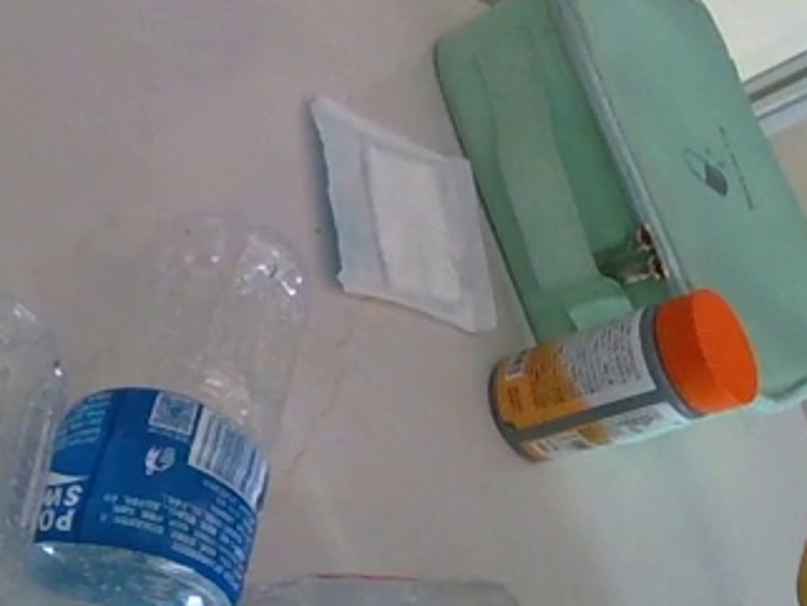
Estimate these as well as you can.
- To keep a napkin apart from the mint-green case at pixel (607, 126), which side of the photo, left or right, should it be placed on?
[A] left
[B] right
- [A]
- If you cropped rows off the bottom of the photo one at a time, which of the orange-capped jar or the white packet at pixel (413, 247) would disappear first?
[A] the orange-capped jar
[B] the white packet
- [A]
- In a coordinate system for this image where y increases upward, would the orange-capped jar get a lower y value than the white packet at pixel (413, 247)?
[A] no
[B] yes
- [B]
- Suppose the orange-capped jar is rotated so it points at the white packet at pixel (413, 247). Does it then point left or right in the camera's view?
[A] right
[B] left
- [B]
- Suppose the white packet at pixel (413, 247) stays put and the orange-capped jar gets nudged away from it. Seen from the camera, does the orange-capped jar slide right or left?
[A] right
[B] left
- [A]
